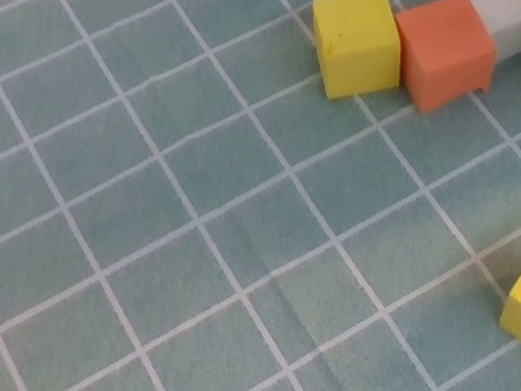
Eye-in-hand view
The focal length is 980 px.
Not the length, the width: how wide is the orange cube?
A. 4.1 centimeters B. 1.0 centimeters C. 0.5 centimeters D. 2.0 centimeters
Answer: A
